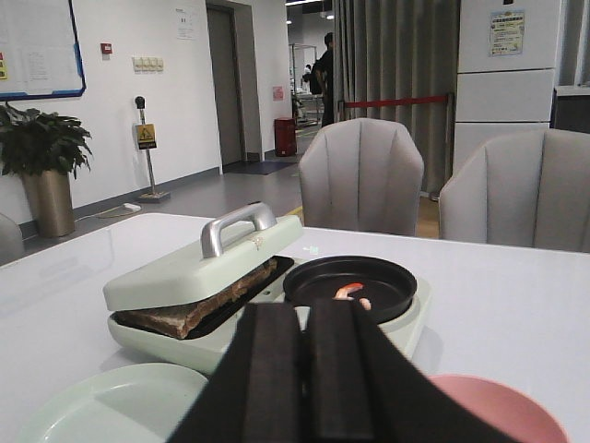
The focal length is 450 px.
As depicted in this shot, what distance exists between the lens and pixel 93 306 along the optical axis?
71.7cm

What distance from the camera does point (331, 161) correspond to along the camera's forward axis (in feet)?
6.101

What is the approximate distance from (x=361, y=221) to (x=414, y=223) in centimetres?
23.2

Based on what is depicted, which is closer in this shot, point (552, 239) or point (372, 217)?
point (552, 239)

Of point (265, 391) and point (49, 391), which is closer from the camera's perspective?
point (265, 391)

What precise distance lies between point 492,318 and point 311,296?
0.252m

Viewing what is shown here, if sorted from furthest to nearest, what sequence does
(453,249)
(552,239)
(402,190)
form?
(402,190) > (552,239) > (453,249)

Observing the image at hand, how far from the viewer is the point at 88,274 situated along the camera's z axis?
841mm

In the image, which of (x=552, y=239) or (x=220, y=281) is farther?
(x=552, y=239)

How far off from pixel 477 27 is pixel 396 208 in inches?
70.35

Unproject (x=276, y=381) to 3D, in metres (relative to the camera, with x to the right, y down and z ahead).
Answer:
(-0.003, 0.030, 0.080)

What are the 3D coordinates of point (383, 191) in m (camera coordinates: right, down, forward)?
(0.367, -0.078, 1.824)

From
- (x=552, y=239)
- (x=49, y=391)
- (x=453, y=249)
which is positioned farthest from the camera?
(x=552, y=239)

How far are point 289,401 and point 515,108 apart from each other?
3.251 m

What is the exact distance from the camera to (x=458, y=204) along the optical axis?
1258mm

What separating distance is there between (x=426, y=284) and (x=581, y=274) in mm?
322

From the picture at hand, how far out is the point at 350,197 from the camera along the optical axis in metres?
1.880

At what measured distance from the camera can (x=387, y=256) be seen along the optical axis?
2.785 ft

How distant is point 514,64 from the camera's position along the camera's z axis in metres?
2.852

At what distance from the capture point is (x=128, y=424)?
17.82 inches

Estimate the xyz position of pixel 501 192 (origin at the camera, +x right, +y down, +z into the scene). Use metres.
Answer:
(0.580, -0.051, 1.265)

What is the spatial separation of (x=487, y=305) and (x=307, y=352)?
0.630m

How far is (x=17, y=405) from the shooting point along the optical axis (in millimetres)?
499
